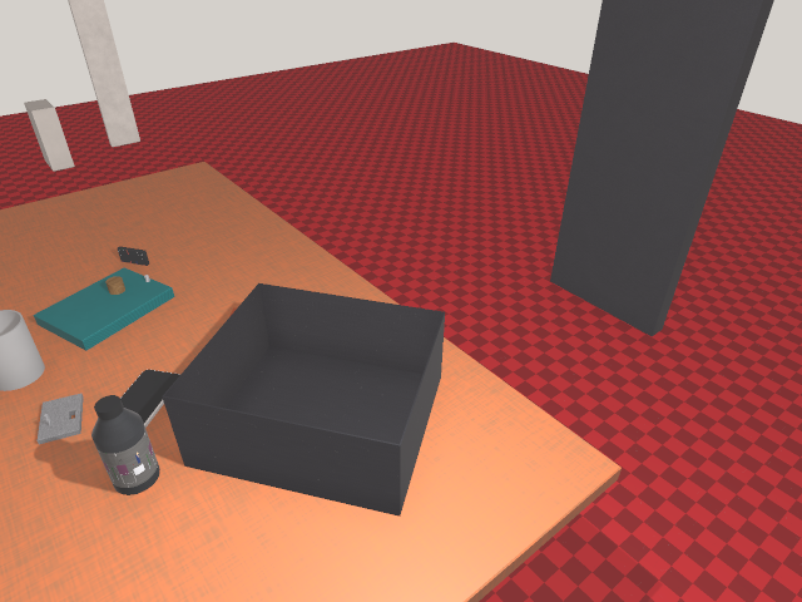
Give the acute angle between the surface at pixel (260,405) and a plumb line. ~90 deg
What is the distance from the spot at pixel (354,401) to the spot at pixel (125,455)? ~13 inches
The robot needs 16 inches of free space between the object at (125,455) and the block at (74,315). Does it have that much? No
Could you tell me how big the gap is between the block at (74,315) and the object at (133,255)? ~2 inches
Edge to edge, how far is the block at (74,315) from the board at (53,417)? ~5 inches
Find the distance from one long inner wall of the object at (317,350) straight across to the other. ~10 inches
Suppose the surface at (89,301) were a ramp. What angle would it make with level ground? ~0 deg
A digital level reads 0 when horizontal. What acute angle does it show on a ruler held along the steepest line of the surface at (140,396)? ~0 deg
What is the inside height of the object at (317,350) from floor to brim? ~5 inches
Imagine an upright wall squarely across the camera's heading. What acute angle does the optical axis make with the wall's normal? ~35 deg
